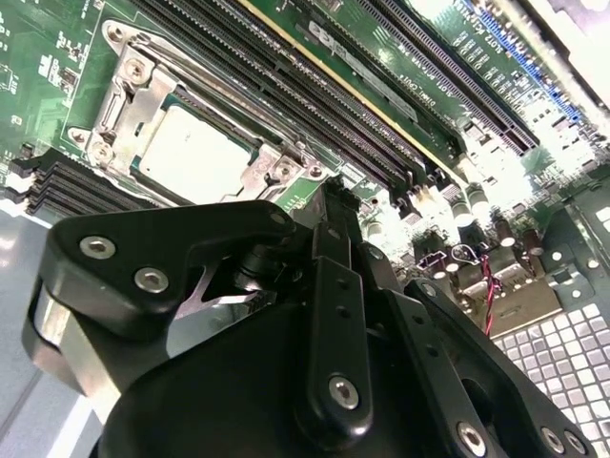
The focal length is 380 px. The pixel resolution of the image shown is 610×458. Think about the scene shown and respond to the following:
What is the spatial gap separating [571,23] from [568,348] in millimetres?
145

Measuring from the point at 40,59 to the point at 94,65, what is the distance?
2.2 cm

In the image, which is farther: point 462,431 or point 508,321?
point 508,321

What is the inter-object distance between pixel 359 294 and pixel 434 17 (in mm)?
96

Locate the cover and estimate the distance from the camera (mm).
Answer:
[250,172], 167 mm

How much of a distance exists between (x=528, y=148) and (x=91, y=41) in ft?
0.56

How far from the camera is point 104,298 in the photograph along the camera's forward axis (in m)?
0.07

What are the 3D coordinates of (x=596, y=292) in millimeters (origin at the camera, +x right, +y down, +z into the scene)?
(124, 28, 158)

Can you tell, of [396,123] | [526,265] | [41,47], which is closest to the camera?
[396,123]

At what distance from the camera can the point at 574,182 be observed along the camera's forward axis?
16.2 cm

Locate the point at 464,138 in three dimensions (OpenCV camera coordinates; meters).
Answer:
(0.065, -0.036, 0.153)

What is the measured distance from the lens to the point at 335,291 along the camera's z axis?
0.09 meters

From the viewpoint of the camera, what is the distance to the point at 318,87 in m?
0.14

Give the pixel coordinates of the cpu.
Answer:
(195, 154)

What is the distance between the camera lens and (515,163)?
0.521 feet

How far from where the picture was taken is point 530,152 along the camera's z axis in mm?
154

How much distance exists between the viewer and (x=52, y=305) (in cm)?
7.0

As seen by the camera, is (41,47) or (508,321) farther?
(508,321)

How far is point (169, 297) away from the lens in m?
0.07
